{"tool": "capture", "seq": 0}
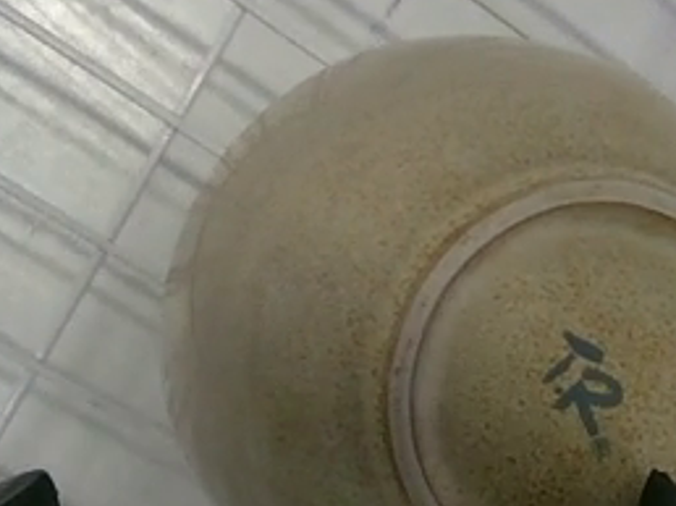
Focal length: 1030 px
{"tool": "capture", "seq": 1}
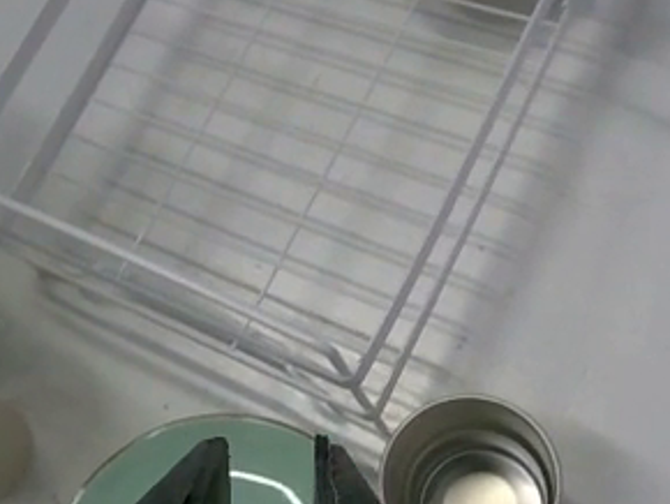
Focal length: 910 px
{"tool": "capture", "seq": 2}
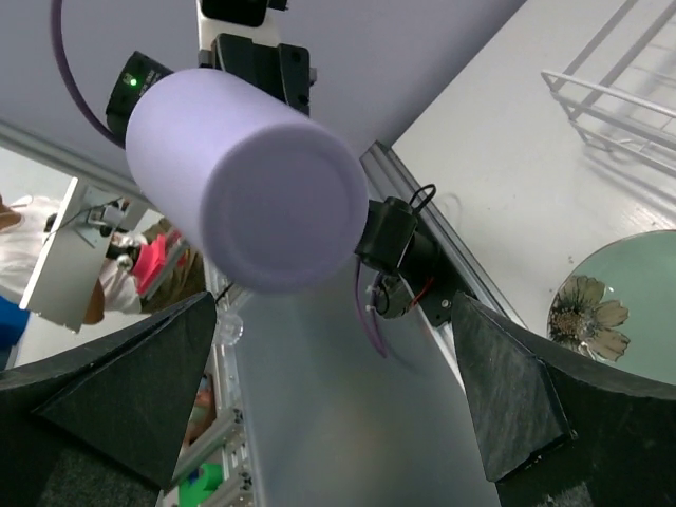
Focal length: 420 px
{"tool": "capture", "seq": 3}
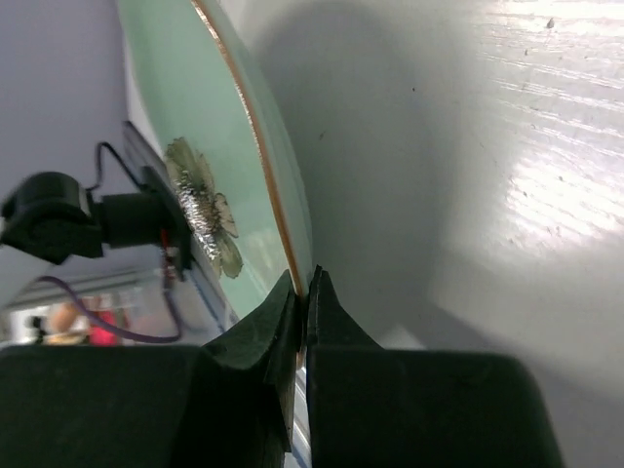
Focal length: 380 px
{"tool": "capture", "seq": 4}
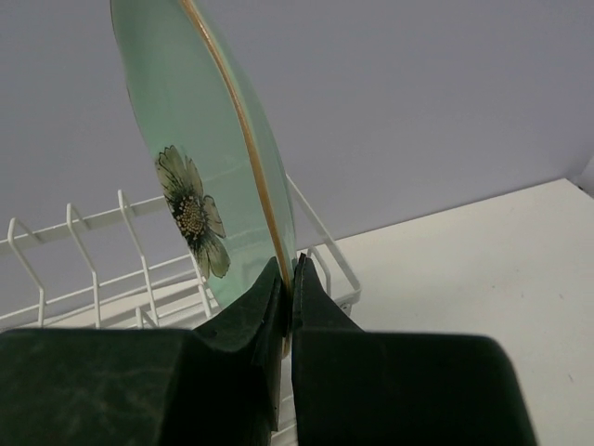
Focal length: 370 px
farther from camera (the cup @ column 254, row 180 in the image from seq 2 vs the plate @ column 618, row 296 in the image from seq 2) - the plate
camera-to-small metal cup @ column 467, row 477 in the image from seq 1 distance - 45.4 cm
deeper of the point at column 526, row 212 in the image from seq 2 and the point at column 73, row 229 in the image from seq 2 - the point at column 73, row 229 in the image from seq 2
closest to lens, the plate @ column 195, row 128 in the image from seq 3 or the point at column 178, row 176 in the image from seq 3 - the plate @ column 195, row 128 in the image from seq 3
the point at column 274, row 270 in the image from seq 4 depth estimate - 12.7 cm
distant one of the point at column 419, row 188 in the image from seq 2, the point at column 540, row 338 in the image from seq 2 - the point at column 419, row 188 in the image from seq 2
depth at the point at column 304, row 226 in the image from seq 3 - 13.6 cm
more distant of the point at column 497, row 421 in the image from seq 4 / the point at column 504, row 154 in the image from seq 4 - the point at column 504, row 154 in the image from seq 4
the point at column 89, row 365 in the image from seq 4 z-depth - 3.2 cm
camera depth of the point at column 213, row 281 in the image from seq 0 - 15.7 cm
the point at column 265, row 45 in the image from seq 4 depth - 35.3 cm
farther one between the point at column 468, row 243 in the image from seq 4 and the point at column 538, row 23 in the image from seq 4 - the point at column 468, row 243 in the image from seq 4
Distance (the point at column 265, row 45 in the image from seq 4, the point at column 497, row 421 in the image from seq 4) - 37.8 cm
